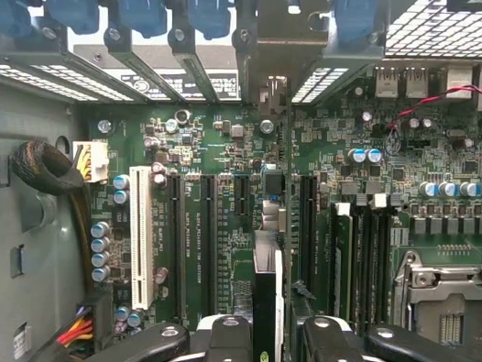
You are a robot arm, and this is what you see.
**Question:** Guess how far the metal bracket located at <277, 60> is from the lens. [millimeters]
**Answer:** 121 mm.

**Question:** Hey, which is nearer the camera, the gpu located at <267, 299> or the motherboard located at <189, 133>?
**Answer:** The gpu.

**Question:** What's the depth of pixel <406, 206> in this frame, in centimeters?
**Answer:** 22.4 cm.

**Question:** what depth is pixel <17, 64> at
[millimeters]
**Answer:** 127 mm.

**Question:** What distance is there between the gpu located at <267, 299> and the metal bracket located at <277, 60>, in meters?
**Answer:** 0.080 m.

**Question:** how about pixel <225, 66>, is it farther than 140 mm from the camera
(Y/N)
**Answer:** Y.

